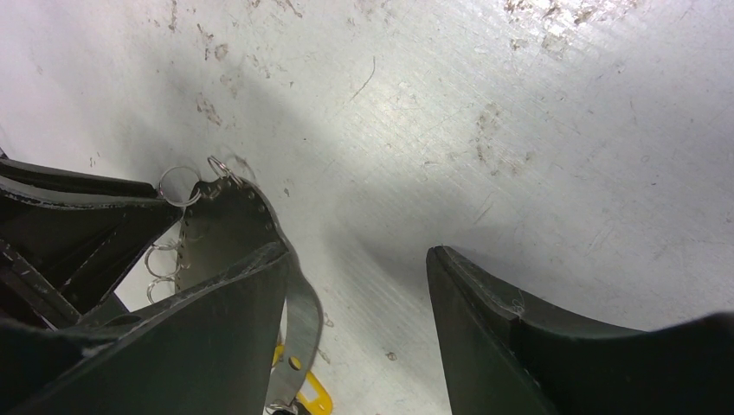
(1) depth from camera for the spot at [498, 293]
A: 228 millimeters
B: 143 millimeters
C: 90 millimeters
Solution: C: 90 millimeters
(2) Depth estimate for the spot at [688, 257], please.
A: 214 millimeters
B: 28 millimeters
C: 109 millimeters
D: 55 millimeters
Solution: C: 109 millimeters
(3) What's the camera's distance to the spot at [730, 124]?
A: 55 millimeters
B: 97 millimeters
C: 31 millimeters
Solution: B: 97 millimeters
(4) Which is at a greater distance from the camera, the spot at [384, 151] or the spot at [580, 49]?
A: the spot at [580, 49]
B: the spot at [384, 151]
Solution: B: the spot at [384, 151]
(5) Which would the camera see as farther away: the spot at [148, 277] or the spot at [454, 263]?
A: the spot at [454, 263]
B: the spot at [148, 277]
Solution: B: the spot at [148, 277]
